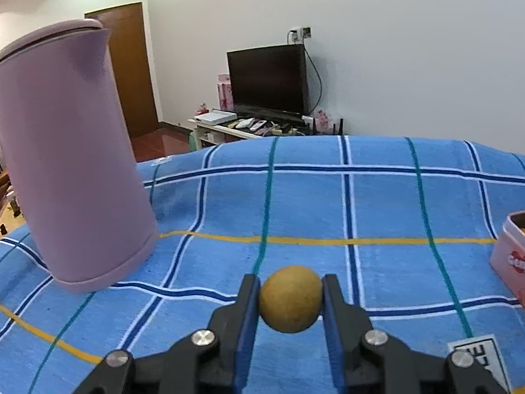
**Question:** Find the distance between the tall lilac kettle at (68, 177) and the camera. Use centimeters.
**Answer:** 17.7 cm

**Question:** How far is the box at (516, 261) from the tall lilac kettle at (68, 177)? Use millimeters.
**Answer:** 369 mm

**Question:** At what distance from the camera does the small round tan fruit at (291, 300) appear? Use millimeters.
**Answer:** 102 mm

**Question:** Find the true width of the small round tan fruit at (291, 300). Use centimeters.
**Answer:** 2.4 cm

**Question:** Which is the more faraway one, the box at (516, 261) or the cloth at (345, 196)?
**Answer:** the cloth

